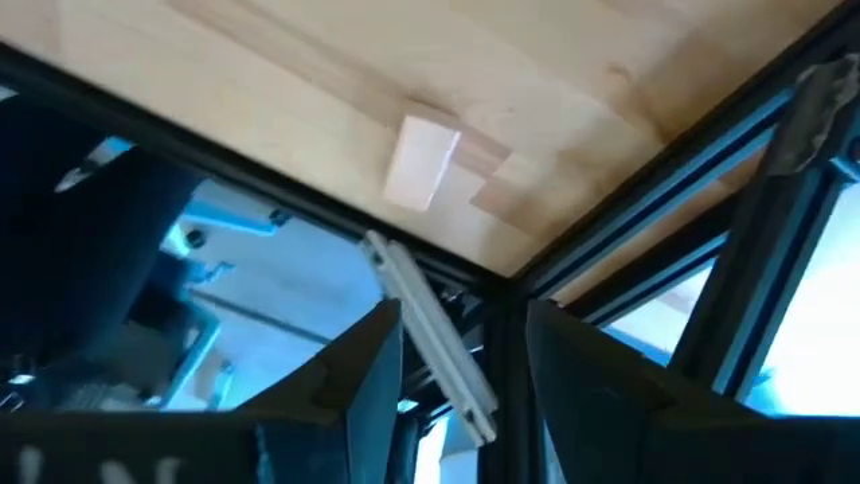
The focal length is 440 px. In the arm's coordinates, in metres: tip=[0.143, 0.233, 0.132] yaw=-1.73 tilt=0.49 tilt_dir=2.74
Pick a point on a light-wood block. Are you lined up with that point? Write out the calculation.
Light-wood block: pixel (427, 162)
Where the gripper would land: (491, 48)
Offset right in the picture ~ -0.028 m
Offset up in the picture ~ -0.057 m
Picture right, in the arm's axes = (cos(yaw), sin(yaw)) = (cos(-1.73), sin(-1.73)) = (-0.159, -0.987)
Picture up, in the arm's axes = (-sin(yaw), cos(yaw)) = (0.987, -0.159)
Move = offset right * picture right + offset up * picture up = -0.028 * (-0.159, -0.987) + (-0.057) * (0.987, -0.159) = (-0.052, 0.037) m
New position = tip + move = (0.143, 0.233) + (-0.052, 0.037) = (0.091, 0.270) m
Length of the move = sqrt((-0.052)**2 + 0.037**2) = 0.064 m
Lined up (within 0.02 m)? 0.064 >= 0.02, so no
